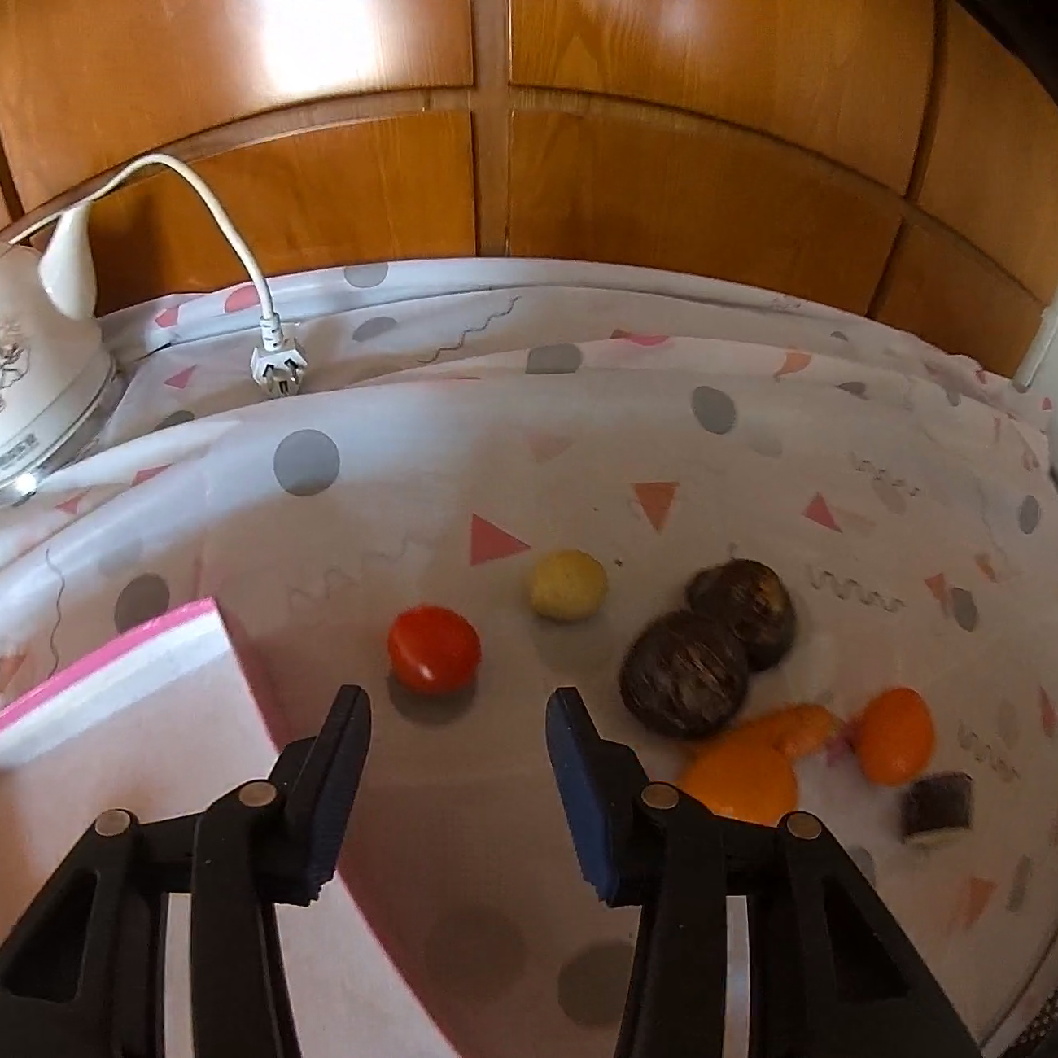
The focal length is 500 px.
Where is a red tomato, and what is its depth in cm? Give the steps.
Pixel: (435, 648)
Edges: (388, 650), (480, 650)
Size in the image = 480 - 388 = 92 px
Real size: about 2.9 cm
Depth = focal length * real size / size in the image = 500 * 2.9 / 92 = 15.8 cm
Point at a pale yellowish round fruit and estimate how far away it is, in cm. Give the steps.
Pixel: (566, 585)
Edges: (529, 585), (607, 585)
Size in the image = 607 - 529 = 78 px
Real size: about 2.8 cm
Depth = focal length * real size / size in the image = 500 * 2.8 / 78 = 17.9 cm
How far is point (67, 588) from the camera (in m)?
0.193
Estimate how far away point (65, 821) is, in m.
0.131
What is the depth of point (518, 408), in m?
0.232
